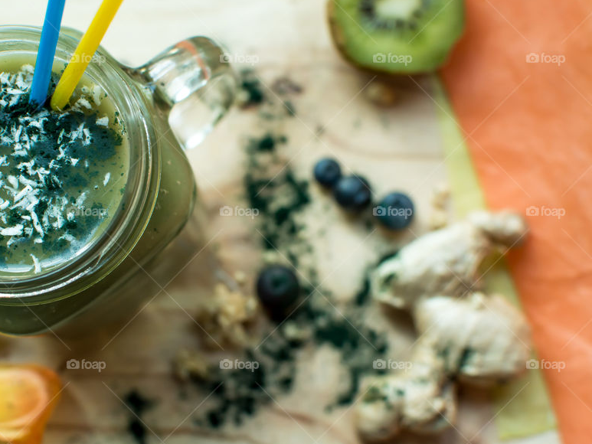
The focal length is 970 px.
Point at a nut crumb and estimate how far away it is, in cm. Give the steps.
Location: (229, 316)
Opposite edges: (228, 344), (229, 288)
Span in the image = sqrt((229 - 228)**2 + (344 - 288)**2) = 56 px
Real span ~ 1.9 cm
Depth = focal length * real span / span in the image = 970 * 1.9 / 56 = 32.9 cm
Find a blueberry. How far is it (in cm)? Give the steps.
Location: (278, 290)
Opposite edges: (276, 265), (279, 320)
Span in the image = sqrt((279 - 276)**2 + (320 - 265)**2) = 55 px
Real span ~ 1.8 cm
Depth = focal length * real span / span in the image = 970 * 1.8 / 55 = 31.7 cm
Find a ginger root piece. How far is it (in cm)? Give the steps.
Location: (446, 327)
Opposite edges: (390, 437), (488, 213)
Span in the image = sqrt((488 - 390)**2 + (437 - 213)**2) = 244 px
Real span ~ 8.0 cm
Depth = focal length * real span / span in the image = 970 * 8.0 / 244 = 31.8 cm
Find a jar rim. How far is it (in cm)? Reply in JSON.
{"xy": [103, 242], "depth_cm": 25.4}
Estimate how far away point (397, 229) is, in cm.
33.0
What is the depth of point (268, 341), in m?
0.328
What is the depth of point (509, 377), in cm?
31.9
